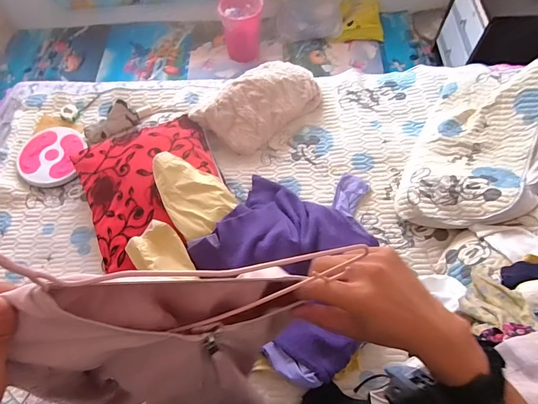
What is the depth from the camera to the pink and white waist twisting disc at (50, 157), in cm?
131.9
